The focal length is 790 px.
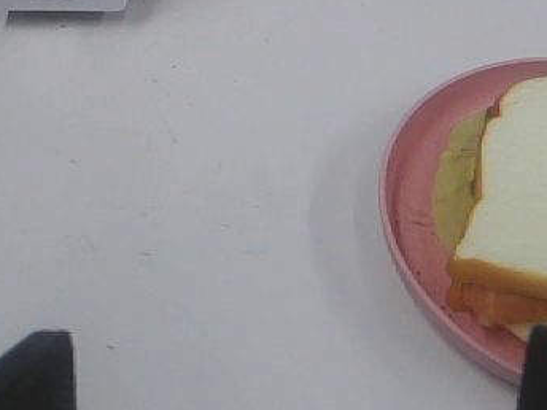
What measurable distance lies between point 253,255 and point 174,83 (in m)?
0.144

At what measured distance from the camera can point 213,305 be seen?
405 mm

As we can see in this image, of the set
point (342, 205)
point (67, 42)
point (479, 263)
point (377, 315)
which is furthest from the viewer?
point (67, 42)

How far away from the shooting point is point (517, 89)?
41.2 centimetres

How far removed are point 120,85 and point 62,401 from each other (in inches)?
16.21

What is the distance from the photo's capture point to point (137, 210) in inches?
17.47

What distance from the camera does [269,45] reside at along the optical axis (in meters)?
0.526

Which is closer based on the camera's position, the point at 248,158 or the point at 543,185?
the point at 543,185

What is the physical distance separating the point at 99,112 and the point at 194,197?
0.308ft

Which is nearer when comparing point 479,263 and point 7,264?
point 479,263

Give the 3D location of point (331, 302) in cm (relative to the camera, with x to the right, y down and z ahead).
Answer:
(2.9, 4.9, 40.2)

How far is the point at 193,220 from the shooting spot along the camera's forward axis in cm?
43.8

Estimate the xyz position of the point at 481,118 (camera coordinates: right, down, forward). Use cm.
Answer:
(11.4, -4.8, 43.2)

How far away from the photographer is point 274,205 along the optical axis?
44.2cm

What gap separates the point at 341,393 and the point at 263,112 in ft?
0.619

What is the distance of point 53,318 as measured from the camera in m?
0.404

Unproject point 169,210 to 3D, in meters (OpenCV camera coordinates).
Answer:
(-0.058, 0.003, 0.443)

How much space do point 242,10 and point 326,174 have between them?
159mm

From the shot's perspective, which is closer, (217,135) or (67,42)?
(217,135)

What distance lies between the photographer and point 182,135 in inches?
18.77

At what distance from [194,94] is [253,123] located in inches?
1.77

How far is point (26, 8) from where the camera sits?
52.2cm

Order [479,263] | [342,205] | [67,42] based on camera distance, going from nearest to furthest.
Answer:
[479,263]
[342,205]
[67,42]
